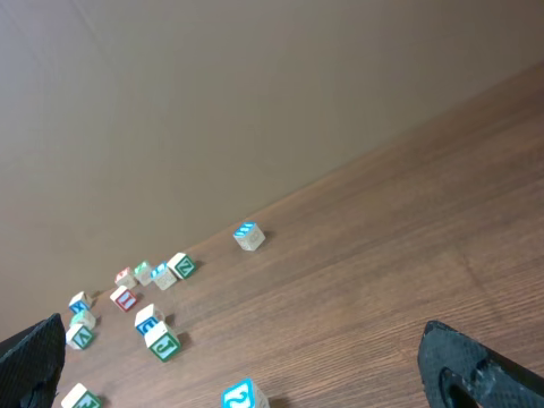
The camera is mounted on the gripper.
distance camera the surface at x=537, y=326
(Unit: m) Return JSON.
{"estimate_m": 0.256}
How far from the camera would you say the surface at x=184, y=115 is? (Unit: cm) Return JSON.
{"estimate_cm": 58.0}
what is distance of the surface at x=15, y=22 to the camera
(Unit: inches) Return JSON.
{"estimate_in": 20.1}
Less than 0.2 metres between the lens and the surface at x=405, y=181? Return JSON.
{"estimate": false}
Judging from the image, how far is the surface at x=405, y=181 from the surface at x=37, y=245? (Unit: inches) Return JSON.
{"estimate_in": 26.5}
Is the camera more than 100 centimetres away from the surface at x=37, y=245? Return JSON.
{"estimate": false}
